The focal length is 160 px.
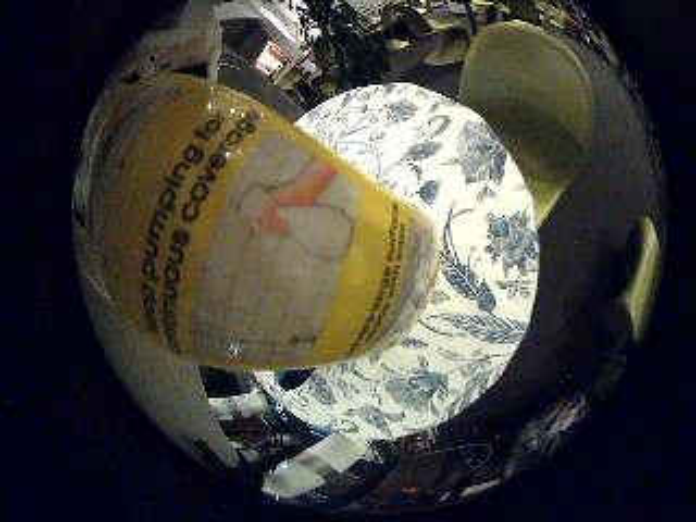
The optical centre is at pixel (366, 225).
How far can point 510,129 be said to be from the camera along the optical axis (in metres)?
0.409

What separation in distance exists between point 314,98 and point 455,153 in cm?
298.3

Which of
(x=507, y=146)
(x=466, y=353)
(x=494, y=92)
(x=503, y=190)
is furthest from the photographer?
(x=507, y=146)

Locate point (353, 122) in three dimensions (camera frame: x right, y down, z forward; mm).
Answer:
(-40, -228, 364)

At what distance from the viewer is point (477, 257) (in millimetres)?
171

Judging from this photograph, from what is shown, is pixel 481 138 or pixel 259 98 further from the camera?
pixel 259 98

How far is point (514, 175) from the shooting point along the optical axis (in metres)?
0.170

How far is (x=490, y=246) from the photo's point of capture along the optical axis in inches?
6.55

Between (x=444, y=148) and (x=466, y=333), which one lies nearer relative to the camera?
(x=466, y=333)

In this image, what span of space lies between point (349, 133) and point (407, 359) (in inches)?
17.17

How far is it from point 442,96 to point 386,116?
0.125 metres

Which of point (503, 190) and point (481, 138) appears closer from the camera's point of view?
point (503, 190)

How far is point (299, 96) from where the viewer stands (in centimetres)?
245.5

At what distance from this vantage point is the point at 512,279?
0.142m

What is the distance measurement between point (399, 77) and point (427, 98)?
2.013m

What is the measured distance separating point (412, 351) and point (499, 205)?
0.710 ft

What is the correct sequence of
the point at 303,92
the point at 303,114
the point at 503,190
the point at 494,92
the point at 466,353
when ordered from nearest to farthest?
1. the point at 466,353
2. the point at 503,190
3. the point at 494,92
4. the point at 303,114
5. the point at 303,92

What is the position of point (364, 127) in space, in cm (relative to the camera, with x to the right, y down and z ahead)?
(-1.2, -20.0, 33.8)

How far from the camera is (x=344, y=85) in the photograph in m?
1.425

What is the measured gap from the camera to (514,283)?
14.0 cm

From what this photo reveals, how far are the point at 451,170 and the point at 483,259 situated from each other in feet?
0.426

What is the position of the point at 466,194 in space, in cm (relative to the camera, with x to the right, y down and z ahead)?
(12.9, -3.0, 19.8)

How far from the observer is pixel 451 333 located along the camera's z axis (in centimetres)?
15.7
